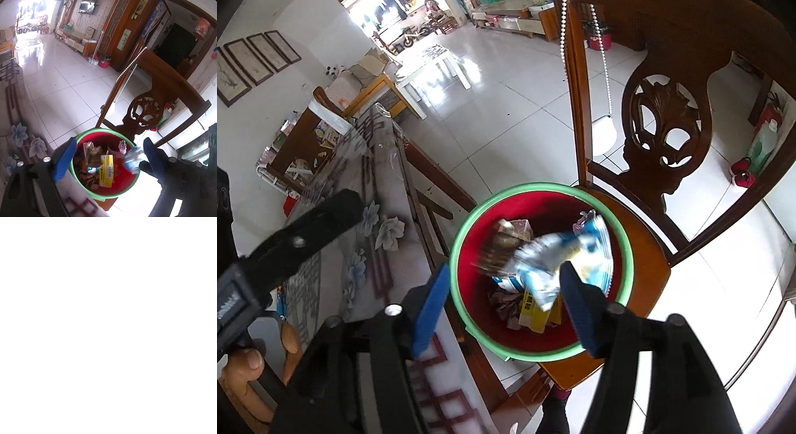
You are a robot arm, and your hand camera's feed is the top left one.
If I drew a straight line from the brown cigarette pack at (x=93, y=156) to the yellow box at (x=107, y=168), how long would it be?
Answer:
6 centimeters
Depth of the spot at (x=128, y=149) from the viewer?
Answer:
36 centimeters
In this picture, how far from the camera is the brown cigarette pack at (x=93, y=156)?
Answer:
31 centimeters
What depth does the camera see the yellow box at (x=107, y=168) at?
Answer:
30 centimeters
